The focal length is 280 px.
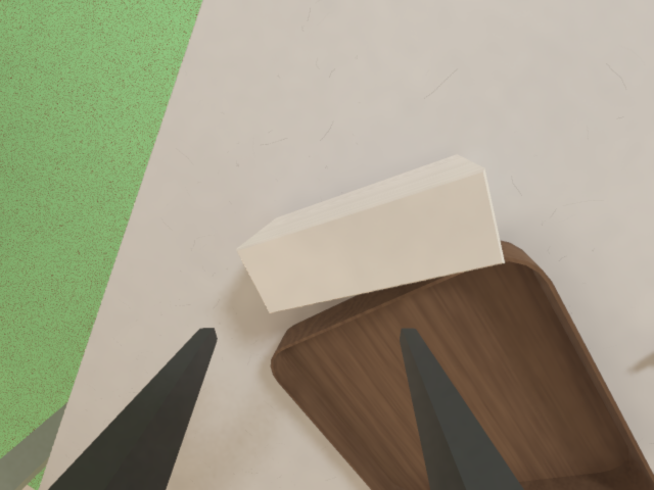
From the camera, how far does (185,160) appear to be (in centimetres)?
21.1

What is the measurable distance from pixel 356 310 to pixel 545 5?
196mm

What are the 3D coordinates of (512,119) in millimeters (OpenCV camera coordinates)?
(104, -70, 156)

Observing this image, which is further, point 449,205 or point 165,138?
point 165,138

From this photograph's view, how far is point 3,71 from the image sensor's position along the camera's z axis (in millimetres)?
1028

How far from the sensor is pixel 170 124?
0.203m

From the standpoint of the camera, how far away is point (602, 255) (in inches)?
6.79

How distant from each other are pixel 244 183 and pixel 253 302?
10.7cm

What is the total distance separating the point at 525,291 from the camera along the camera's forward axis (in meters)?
0.189

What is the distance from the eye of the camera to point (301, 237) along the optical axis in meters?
0.145

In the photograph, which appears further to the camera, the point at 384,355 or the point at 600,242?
the point at 384,355

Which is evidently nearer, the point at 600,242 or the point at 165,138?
the point at 600,242

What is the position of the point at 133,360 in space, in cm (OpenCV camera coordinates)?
(-22.8, 13.7, 32.9)

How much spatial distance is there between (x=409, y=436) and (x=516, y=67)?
0.304 metres

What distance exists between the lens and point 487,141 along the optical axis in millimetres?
163

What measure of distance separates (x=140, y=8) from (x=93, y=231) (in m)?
0.900

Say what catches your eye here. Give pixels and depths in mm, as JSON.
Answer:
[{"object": "block", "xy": [377, 237], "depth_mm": 136}, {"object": "tray", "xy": [486, 362], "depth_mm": 217}]

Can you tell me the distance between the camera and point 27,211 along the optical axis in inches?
50.65
